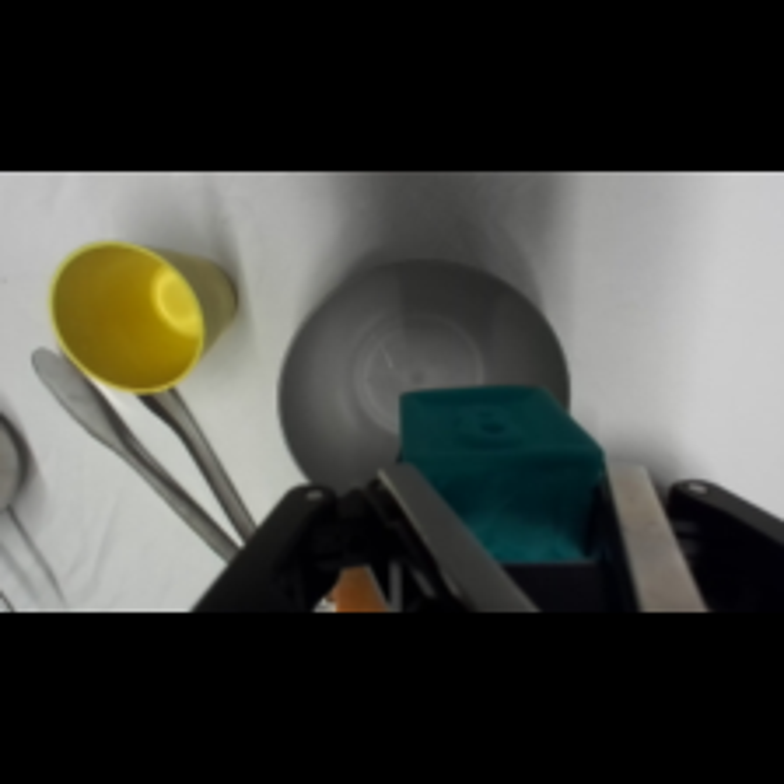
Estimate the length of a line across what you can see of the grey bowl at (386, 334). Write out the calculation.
Actual size: about 16.1 cm
Edges: (280, 411), (537, 311)
Size in pixels = sqrt((537 - 280)^2 + (411 - 311)^2) = 276 px
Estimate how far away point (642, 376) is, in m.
0.306
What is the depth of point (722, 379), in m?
0.306
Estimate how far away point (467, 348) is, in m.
0.292
